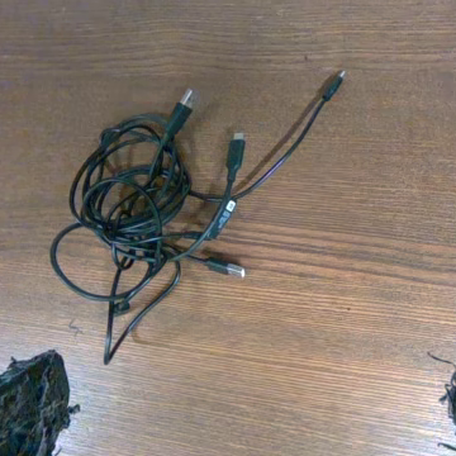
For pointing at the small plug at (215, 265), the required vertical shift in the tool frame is down.
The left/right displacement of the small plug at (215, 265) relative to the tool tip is 0.042 m to the left.
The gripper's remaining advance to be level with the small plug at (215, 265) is 0.210 m.
